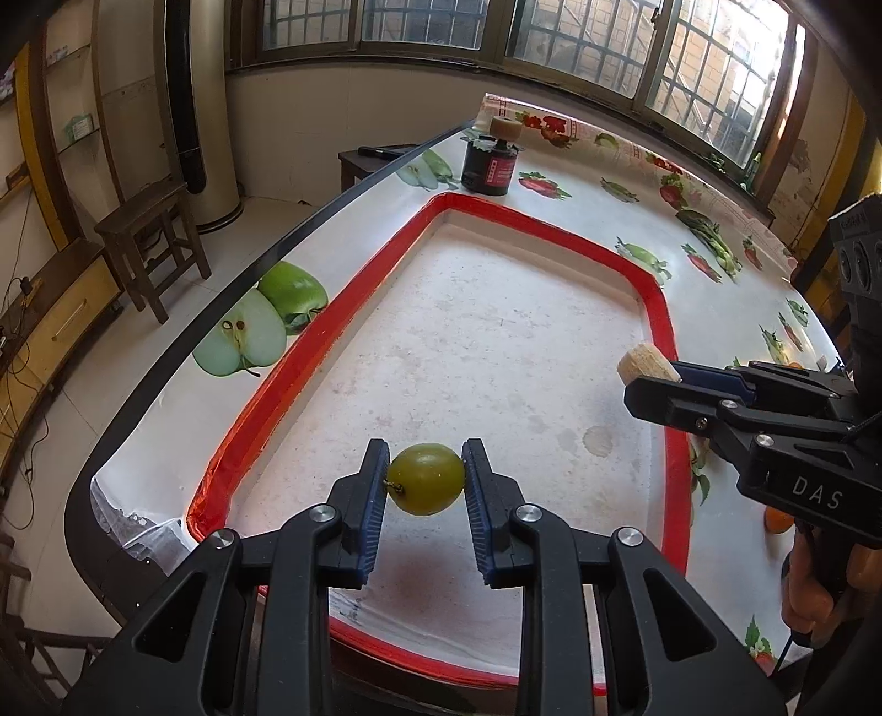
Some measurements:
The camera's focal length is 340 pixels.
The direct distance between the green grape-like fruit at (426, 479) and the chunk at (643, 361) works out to 113 millimeters.
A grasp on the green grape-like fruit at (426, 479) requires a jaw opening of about 27 millimeters.
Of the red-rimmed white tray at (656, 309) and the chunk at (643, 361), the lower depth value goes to the chunk.
